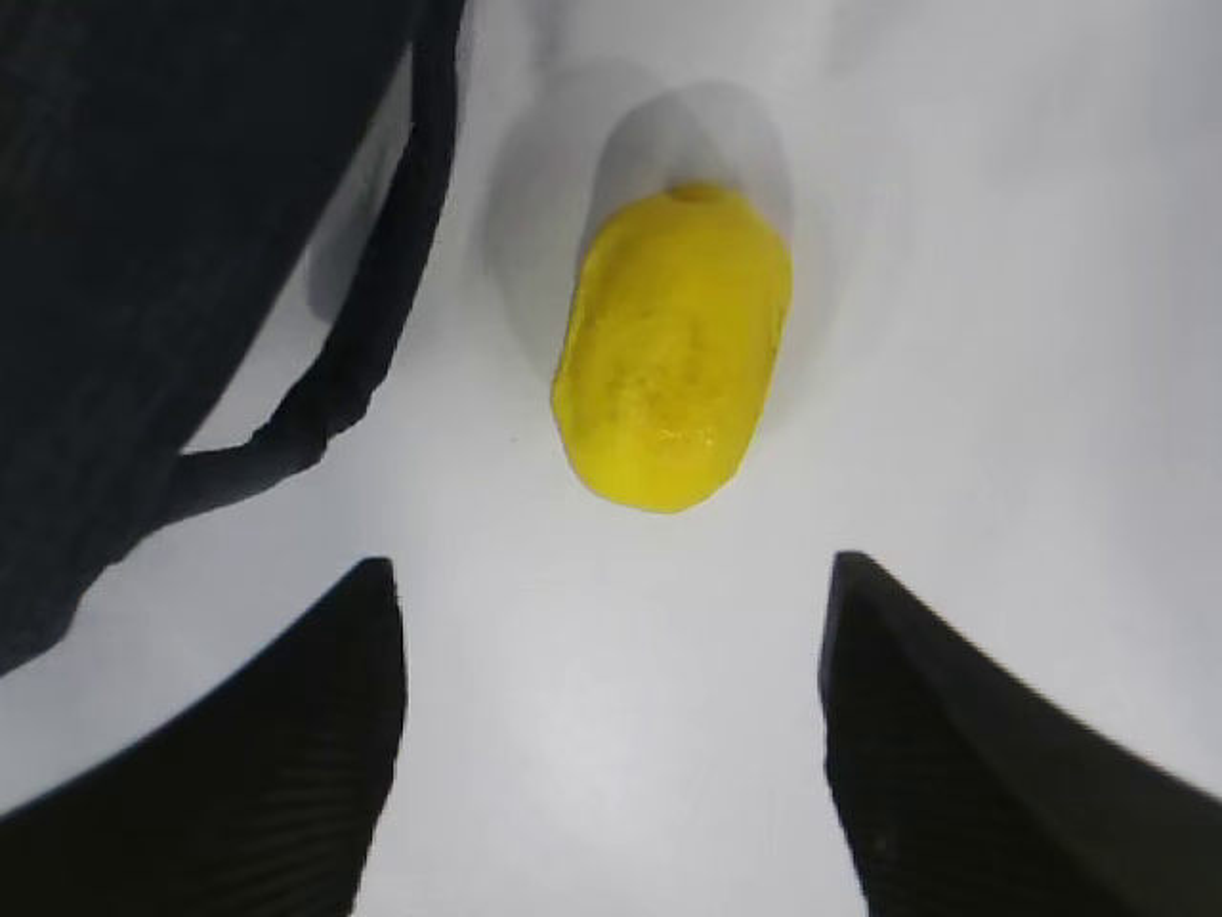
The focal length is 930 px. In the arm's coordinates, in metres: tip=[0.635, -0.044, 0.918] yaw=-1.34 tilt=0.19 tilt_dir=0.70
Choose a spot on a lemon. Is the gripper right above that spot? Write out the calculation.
Lemon: pixel (674, 344)
Where the gripper would land: (632, 445)
Offset right in the image: about 0.008 m
Offset up in the image: about 0.022 m
Image right, in the arm's axes = (cos(yaw), sin(yaw)) = (cos(-1.34), sin(-1.34)) = (0.229, -0.973)
Image up, in the arm's axes = (-sin(yaw), cos(yaw)) = (0.973, 0.229)
Move = offset right * image right + offset up * image up = 0.008 * (0.229, -0.973) + 0.022 * (0.973, 0.229) = (0.023, -0.003) m
New position = tip + move = (0.635, -0.044) + (0.023, -0.003) = (0.658, -0.047) m
Distance to move = sqrt(0.023^2 + (-0.003)^2) = 0.023 m
Lined up (within 0.02 m)? 0.023 >= 0.02, so no
